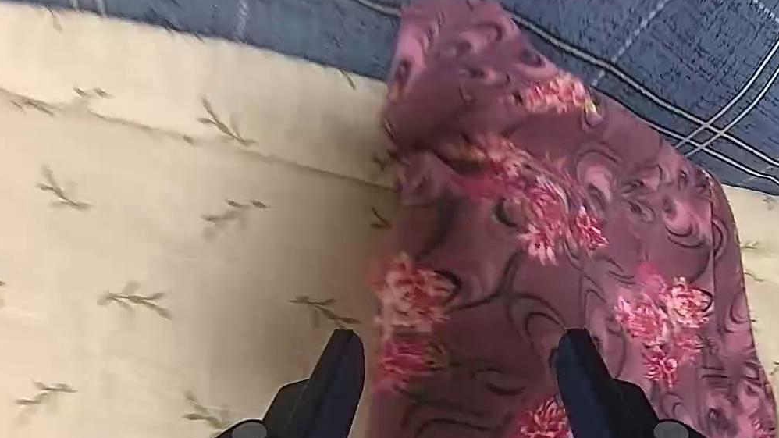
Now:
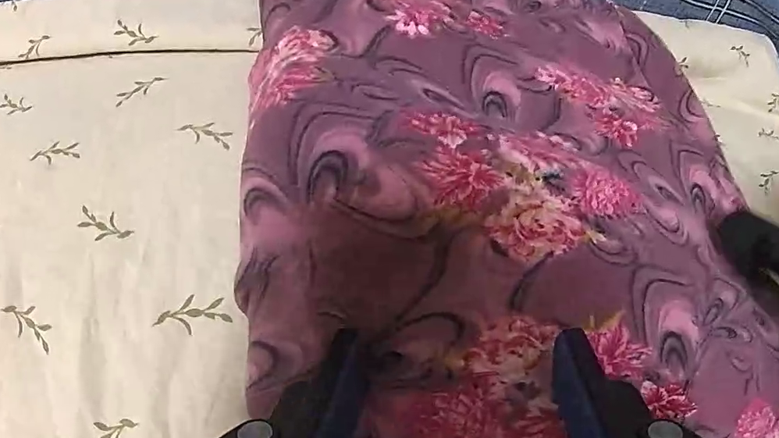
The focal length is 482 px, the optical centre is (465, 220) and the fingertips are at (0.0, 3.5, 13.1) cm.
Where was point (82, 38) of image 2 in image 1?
[153, 112]
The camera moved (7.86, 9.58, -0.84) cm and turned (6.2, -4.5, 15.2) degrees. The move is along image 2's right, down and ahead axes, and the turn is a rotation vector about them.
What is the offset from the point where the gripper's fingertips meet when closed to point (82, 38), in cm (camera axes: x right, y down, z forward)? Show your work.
Same point in image 1: (153, 112)
Lens distortion: too large to triangulate
Depth ≈ 18.4 cm
Right of the camera ≈ -20.7 cm
Down from the camera ≈ -9.8 cm
From the fingertips = (right, down, depth) - fingertips = (-20.7, -9.8, 18.4) - (0.0, 3.5, 13.1) = (-20.7, -13.3, 5.3) cm
If I closed now, would that point be between the fingertips? no
